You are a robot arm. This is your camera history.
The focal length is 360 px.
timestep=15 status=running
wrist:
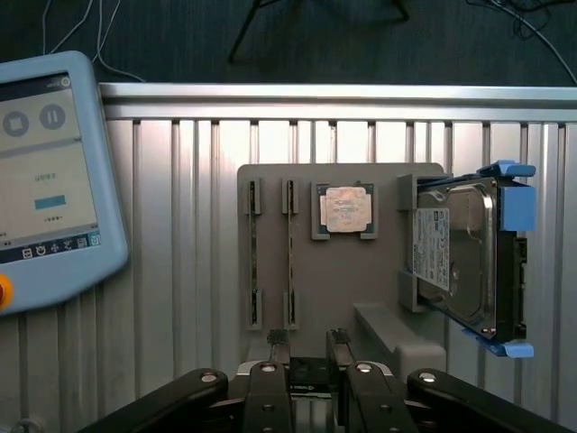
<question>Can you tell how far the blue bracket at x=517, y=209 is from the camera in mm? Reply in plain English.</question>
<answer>Looks like 206 millimeters.</answer>
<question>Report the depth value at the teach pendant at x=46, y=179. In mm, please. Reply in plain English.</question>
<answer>Maybe 327 millimeters.</answer>
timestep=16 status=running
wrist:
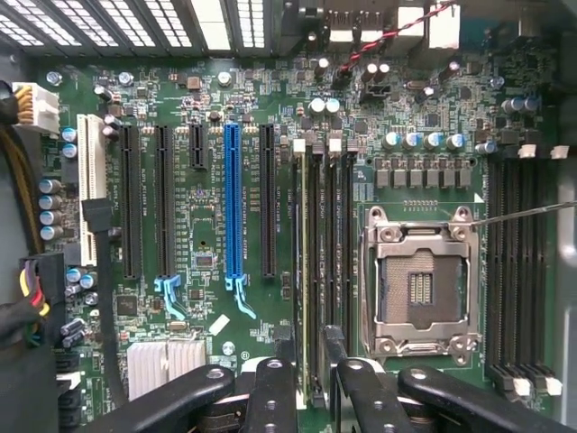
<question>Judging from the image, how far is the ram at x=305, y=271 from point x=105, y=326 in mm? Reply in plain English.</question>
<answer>My estimate is 122 millimeters.</answer>
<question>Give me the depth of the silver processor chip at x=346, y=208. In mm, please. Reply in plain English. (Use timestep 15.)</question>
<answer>I'd estimate 343 millimeters.</answer>
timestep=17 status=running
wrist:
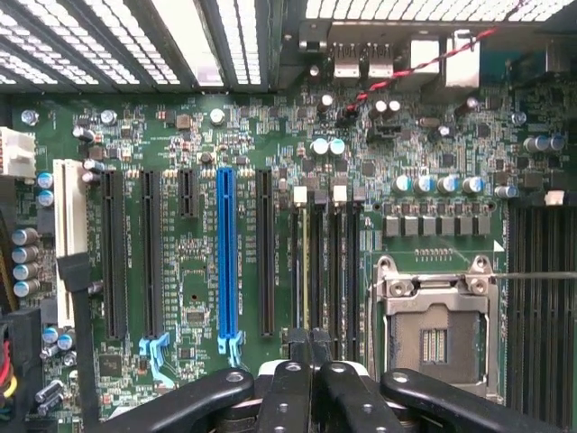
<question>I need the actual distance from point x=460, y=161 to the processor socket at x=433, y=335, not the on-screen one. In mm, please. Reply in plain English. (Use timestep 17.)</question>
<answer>Roughly 99 millimeters in a straight line.</answer>
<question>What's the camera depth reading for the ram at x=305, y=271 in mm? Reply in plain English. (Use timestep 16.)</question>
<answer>It's 216 millimeters away.</answer>
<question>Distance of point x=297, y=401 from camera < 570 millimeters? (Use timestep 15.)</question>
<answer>yes</answer>
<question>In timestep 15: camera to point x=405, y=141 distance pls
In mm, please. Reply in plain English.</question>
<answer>It's about 365 millimeters away.</answer>
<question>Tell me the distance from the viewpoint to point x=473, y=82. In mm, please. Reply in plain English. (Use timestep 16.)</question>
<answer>Looks like 222 millimeters.</answer>
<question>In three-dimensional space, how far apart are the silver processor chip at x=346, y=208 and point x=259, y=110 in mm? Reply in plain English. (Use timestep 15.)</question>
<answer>134 millimeters</answer>
